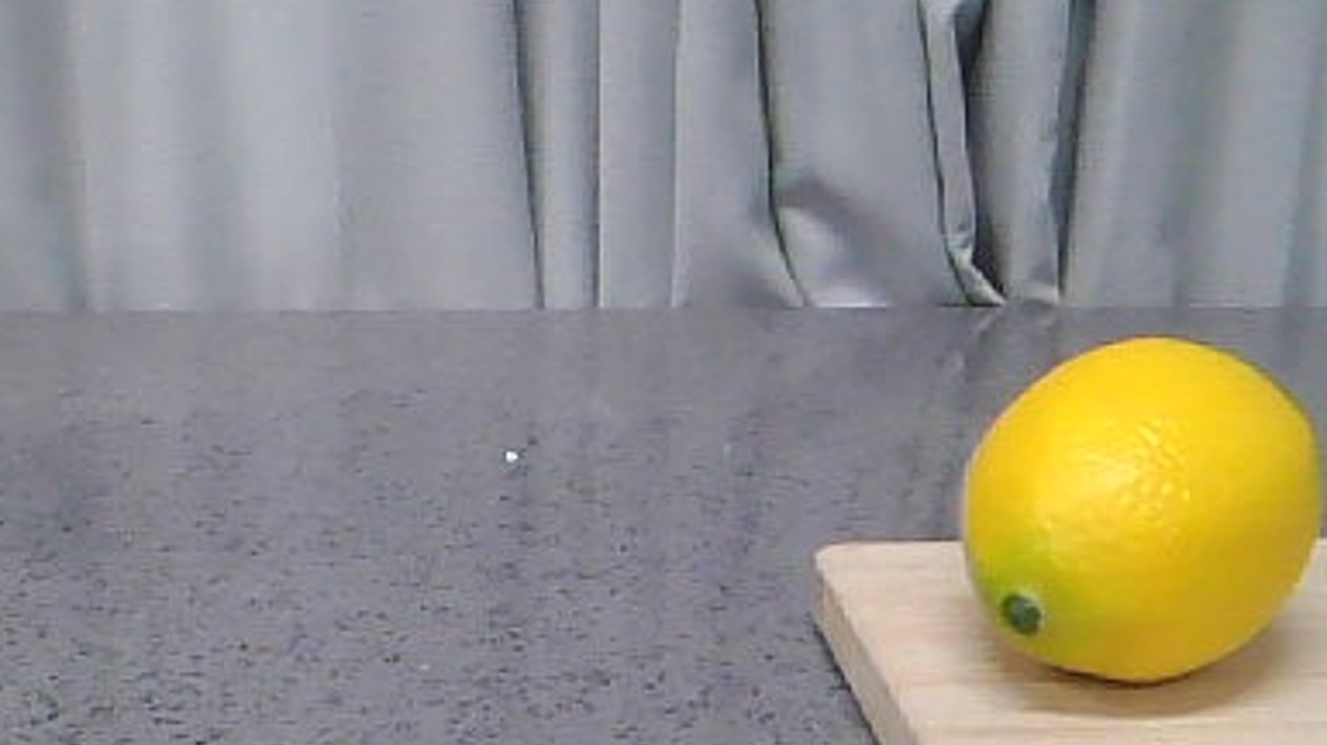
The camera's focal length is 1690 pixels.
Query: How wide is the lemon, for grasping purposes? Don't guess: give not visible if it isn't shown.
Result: 2.8 in
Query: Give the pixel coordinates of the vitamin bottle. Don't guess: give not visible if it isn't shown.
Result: not visible
